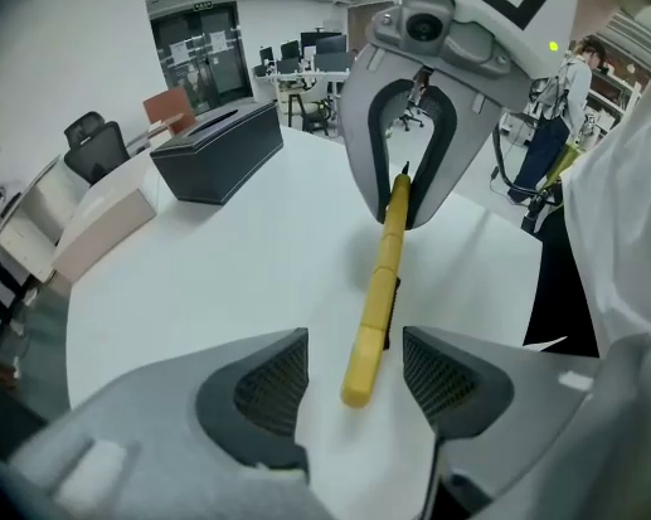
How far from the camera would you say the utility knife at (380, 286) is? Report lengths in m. 0.089 m
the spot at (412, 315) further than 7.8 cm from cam Yes
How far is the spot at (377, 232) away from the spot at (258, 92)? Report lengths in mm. 5098 mm
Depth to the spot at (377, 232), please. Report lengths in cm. 20.0 cm
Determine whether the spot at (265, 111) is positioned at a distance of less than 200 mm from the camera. No
